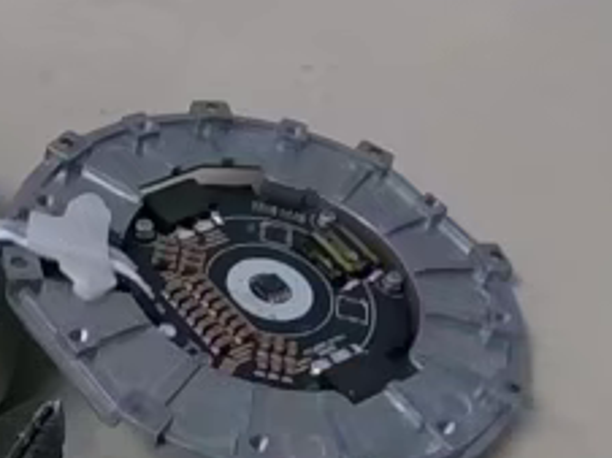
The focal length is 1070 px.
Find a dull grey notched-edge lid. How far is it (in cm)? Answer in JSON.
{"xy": [255, 437], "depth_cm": 13.9}
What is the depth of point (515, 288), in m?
0.182
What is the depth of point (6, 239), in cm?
15.3
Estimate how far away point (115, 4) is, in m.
0.251
